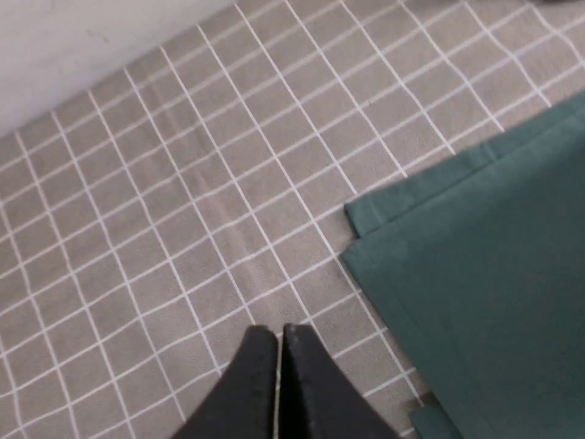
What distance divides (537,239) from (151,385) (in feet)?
1.183

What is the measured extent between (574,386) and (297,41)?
41.2 centimetres

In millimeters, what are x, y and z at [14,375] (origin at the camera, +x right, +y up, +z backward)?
(-269, -151, -522)

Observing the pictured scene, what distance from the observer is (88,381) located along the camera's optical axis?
1.665 ft

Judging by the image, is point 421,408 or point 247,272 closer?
point 421,408

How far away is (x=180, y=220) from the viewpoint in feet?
1.792

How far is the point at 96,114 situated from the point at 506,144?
0.425 meters

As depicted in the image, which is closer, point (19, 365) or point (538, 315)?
point (538, 315)

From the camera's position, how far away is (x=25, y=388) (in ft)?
1.692

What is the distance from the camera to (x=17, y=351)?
0.530m

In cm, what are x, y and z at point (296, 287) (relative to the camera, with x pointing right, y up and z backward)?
(0.4, -6.2, -50.3)

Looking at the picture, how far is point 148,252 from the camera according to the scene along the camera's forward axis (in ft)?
1.774

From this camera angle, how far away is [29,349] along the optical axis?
0.529 metres

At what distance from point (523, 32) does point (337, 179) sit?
0.228 meters

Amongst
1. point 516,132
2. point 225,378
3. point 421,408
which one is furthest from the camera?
point 516,132

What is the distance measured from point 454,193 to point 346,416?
44.4 cm

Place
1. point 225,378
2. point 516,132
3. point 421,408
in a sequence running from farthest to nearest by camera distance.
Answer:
1. point 516,132
2. point 421,408
3. point 225,378

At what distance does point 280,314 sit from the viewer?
19.56 inches

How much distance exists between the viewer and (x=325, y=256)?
0.507 m

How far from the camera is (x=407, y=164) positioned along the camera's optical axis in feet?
1.714

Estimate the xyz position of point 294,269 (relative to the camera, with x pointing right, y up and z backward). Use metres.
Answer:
(0.002, -0.047, -0.509)

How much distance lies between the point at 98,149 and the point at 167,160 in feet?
0.274

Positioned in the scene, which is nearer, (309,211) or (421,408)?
(421,408)
